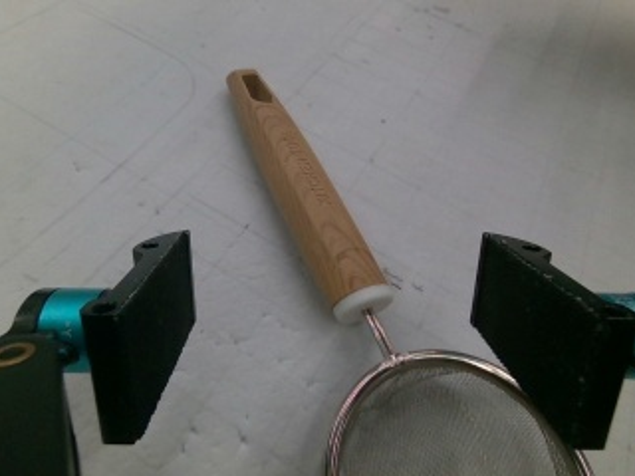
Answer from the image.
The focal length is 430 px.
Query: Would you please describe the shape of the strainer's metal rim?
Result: The metal rim looks round.
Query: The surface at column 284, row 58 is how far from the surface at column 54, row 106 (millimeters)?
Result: Roughly 110 mm
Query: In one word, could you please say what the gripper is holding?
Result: Nothing
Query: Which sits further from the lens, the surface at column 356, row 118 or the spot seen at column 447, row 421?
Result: The surface at column 356, row 118
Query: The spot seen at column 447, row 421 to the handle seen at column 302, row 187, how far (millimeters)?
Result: Roughly 88 mm
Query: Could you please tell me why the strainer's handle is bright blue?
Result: It's brown with a wood-grain look, not blue.
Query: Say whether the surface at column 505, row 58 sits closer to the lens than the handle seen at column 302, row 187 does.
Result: No
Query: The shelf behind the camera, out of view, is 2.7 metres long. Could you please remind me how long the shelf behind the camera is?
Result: 2.7 metres
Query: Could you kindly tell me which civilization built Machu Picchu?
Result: The Inca
